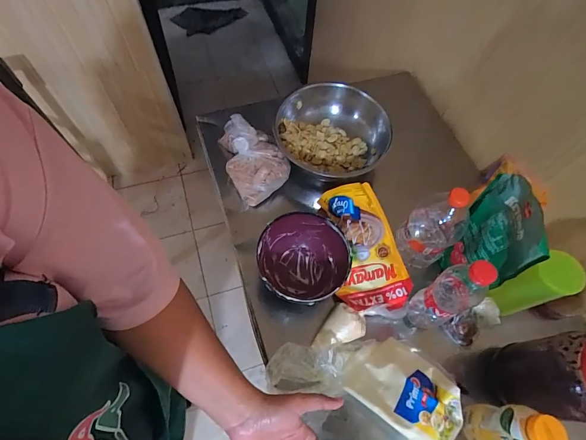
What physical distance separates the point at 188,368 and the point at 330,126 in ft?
2.126

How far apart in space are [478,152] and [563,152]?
21.2 centimetres

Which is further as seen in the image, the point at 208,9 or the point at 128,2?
the point at 208,9

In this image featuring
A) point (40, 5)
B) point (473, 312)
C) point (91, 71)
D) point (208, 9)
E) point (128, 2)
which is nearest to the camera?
point (473, 312)

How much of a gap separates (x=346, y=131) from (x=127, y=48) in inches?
31.99

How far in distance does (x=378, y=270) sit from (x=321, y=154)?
11.85 inches

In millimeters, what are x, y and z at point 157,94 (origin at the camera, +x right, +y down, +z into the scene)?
(-516, -477, 1285)

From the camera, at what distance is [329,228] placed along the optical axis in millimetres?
644

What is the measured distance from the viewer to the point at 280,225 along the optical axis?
0.634m

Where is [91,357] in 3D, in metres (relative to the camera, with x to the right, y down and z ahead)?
(-0.147, 0.100, 0.246)

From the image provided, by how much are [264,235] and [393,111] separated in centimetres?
54.1

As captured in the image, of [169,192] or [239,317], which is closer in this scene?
[239,317]

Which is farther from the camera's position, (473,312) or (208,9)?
(208,9)

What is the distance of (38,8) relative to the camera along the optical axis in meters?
0.912

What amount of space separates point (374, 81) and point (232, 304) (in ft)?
3.097

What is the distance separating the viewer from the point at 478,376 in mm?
585

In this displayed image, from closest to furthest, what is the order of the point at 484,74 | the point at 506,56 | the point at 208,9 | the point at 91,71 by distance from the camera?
1. the point at 506,56
2. the point at 484,74
3. the point at 91,71
4. the point at 208,9

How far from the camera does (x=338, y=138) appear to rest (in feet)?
2.677

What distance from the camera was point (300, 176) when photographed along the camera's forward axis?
0.754 metres

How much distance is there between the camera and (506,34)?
0.684 meters

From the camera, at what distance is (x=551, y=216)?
66.1cm

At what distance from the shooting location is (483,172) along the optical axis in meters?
0.816

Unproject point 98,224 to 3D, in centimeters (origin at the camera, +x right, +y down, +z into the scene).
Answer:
(-15.6, 0.4, 27.1)
